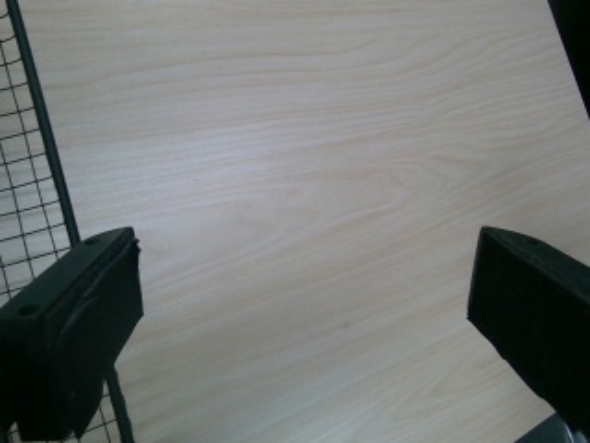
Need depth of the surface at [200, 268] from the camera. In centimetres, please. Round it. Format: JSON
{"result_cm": 27}
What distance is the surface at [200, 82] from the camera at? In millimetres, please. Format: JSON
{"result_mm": 288}
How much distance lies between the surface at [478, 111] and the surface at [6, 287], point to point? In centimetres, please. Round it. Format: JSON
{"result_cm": 42}
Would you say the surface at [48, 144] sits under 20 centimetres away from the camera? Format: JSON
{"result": true}
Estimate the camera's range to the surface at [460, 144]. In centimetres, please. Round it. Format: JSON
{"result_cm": 39}
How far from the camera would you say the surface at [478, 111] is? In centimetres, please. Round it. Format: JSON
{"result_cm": 41}
